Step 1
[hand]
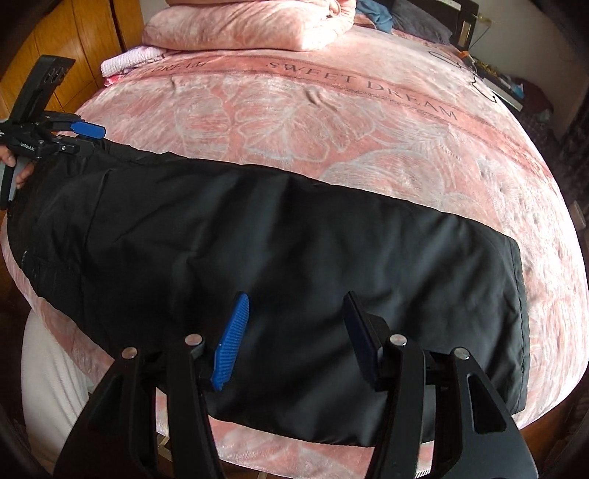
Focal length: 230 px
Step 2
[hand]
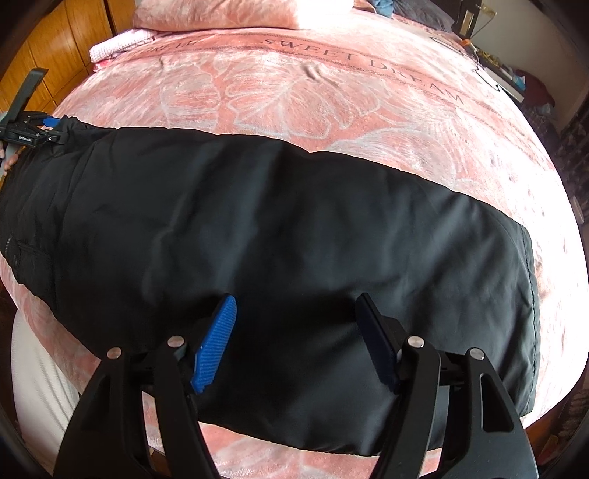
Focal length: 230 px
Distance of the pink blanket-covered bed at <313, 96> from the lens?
~23.3 cm
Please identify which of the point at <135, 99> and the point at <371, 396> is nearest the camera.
the point at <371, 396>
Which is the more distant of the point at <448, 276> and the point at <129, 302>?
the point at <448, 276>
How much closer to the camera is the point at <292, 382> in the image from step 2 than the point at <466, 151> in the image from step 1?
17.3 cm
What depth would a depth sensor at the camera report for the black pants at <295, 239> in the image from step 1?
~16.6 cm
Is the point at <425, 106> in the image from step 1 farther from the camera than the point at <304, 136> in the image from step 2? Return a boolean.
true
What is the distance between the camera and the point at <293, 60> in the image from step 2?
~27.4 cm
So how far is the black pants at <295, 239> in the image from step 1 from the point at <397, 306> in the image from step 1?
~9.4 cm
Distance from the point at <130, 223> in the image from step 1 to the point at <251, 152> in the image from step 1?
~15.3 cm
